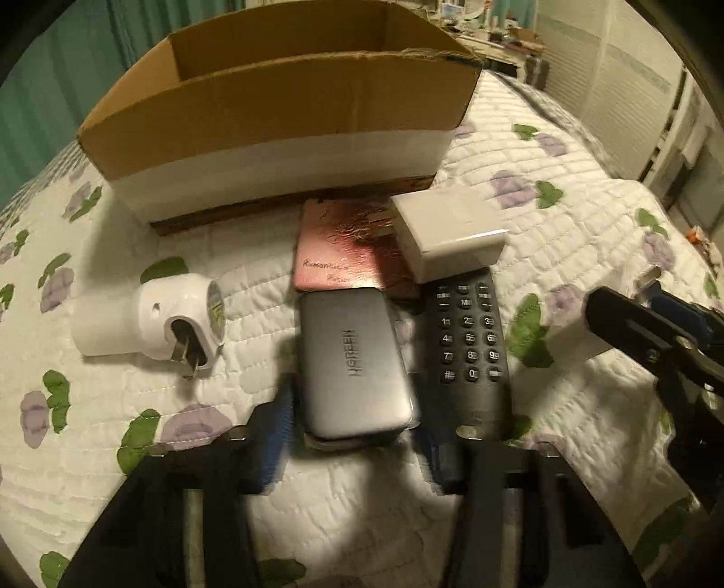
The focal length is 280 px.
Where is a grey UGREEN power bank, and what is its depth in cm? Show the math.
Pixel: (353, 357)
Edges: (298, 369), (402, 359)
Size in pixels = √((402 − 298)² + (369 − 359)²) = 104 px
Actual size ≈ 4.1 cm
Depth = focal length × actual size / size in pixels = 280 × 4.1 / 104 = 11.0 cm
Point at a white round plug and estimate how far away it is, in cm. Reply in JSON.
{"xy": [181, 321], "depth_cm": 10.5}
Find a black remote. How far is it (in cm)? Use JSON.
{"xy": [469, 343], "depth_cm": 12.6}
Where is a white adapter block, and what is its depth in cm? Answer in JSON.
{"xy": [448, 230], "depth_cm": 12.7}
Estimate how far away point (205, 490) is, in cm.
5.2
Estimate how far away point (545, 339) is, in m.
0.131
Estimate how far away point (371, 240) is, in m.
0.158
